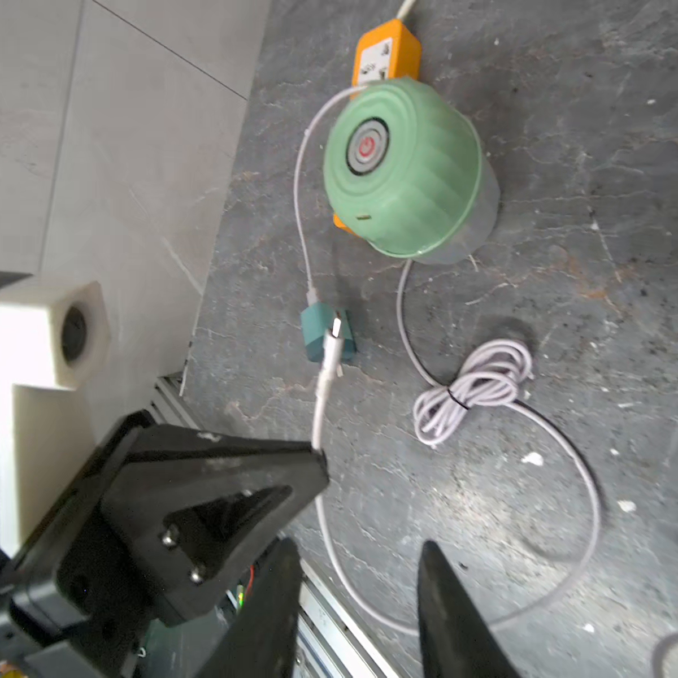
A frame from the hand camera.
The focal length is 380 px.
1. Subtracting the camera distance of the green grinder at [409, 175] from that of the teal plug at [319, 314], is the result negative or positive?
positive
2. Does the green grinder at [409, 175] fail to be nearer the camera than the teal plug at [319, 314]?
no
